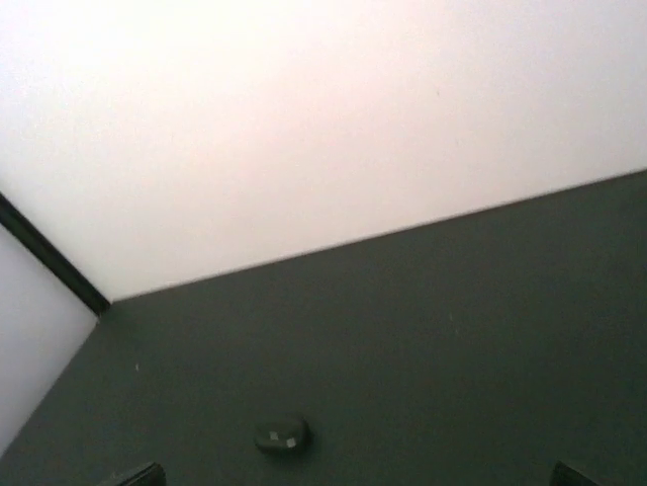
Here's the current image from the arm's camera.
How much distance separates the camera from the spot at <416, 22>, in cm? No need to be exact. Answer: Approximately 53 centimetres.
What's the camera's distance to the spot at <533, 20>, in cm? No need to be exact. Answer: Approximately 51 centimetres.
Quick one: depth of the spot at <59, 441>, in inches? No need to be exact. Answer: Approximately 26 inches.
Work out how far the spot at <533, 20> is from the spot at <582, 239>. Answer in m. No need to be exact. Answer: Approximately 0.27 metres.
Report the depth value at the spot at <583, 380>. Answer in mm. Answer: Approximately 399 millimetres.
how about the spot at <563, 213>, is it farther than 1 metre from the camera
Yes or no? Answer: No.
